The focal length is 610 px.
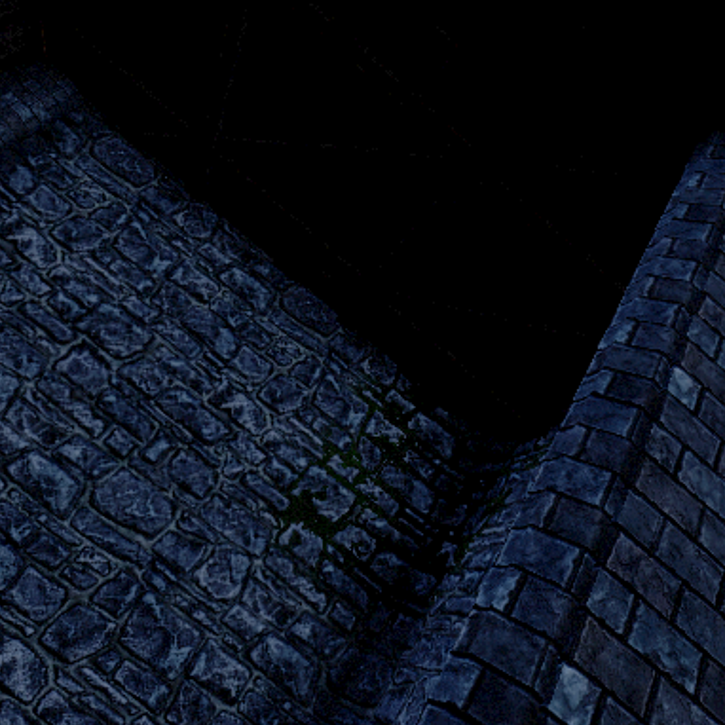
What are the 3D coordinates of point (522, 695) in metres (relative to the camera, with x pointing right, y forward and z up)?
(0.57, 2.27, -1.15)

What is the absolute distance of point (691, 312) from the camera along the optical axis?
3.18 metres

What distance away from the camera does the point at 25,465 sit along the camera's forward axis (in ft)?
24.5

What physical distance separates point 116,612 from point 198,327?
349cm

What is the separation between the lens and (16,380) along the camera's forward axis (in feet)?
25.2

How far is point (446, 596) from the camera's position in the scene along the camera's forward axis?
7491 mm

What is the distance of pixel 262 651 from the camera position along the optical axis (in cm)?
776

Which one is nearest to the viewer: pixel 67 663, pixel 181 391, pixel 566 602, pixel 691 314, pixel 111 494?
pixel 566 602

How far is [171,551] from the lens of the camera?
7736 mm

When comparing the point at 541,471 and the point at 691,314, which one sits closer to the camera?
the point at 541,471

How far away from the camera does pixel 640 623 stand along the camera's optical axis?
246 centimetres

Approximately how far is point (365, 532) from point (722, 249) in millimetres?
6283

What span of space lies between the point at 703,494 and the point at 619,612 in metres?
0.74

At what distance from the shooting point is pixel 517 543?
2674 millimetres

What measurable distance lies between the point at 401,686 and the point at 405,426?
11.0 ft

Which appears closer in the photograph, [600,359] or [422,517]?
[600,359]

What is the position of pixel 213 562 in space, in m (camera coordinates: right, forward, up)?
(-1.76, 7.85, -2.34)

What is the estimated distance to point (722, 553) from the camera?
2.71m

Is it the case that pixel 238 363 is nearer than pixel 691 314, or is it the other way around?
pixel 691 314

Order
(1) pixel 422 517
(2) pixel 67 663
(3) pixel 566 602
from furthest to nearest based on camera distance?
1. (1) pixel 422 517
2. (2) pixel 67 663
3. (3) pixel 566 602

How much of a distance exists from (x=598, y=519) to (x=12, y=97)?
9194 mm

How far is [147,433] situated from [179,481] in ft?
2.36

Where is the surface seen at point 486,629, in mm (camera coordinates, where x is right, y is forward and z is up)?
(487, 2450, -1001)
